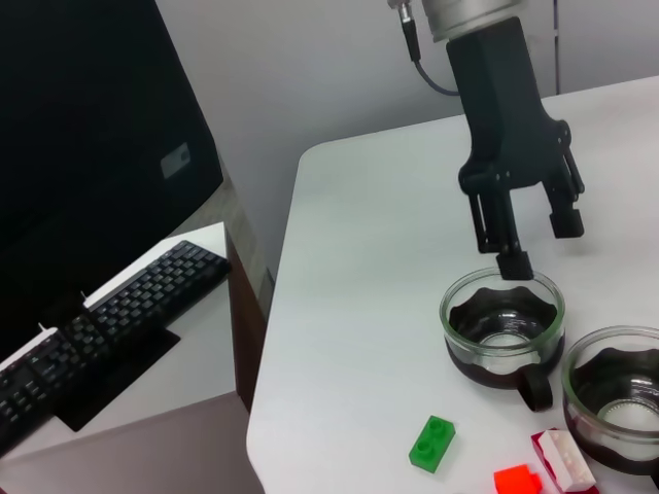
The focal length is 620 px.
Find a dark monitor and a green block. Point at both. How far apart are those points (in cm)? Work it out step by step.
Dark monitor: pixel (82, 154), depth: about 72.6 cm
Green block: pixel (432, 442), depth: about 37.6 cm
Difference in the image plane: about 41.6 cm
Depth difference = 72.6 - 37.6 = 35.0 cm
Distance = sqrt(difference in the image plane^2 + depth difference^2) = sqrt(41.6^2 + 35.0^2) = 54.4 cm
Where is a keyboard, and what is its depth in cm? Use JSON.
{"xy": [114, 319], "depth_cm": 83.6}
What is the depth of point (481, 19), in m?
0.36
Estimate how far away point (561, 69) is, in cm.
68.9
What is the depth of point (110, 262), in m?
0.80
